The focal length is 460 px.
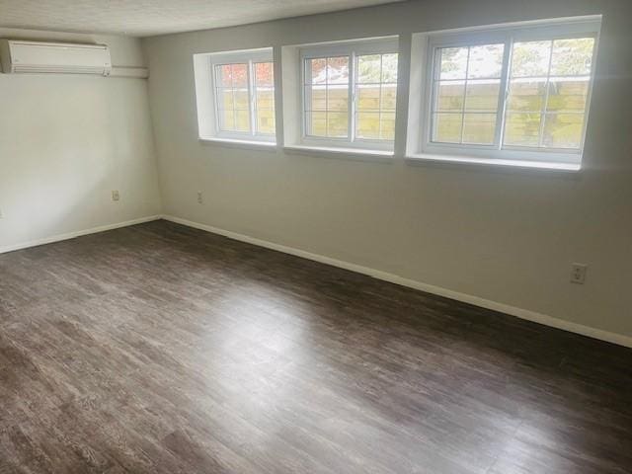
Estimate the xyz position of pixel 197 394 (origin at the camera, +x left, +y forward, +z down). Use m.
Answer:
(0.59, 2.29, 0.79)

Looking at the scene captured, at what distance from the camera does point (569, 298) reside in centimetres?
288

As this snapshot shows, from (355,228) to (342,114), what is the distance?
99 cm

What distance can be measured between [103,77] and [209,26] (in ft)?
4.86

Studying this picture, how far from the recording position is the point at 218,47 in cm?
438

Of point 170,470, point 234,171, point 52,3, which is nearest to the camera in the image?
point 170,470

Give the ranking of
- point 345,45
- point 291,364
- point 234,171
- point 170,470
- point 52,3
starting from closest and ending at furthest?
point 170,470 < point 291,364 < point 52,3 < point 345,45 < point 234,171

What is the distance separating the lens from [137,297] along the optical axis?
11.3 feet

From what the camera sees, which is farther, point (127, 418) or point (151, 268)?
point (151, 268)

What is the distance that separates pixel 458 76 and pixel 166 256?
2.97 metres

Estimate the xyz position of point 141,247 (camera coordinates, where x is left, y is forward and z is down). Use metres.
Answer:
(1.75, 4.61, 0.10)

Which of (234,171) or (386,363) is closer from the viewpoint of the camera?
(386,363)

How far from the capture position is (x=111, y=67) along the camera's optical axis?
4.79 meters

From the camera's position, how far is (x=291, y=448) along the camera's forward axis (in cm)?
193

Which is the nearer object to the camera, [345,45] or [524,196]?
[524,196]

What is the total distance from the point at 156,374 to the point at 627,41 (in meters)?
3.06

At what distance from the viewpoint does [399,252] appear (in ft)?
11.9

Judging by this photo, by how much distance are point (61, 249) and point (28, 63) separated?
5.74 feet

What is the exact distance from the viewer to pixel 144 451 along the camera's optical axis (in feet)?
6.29

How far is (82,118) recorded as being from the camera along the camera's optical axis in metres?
4.81

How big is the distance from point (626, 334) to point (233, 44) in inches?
151

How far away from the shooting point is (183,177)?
527 cm

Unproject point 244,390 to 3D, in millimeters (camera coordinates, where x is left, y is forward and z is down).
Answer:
(361, 2318, 775)
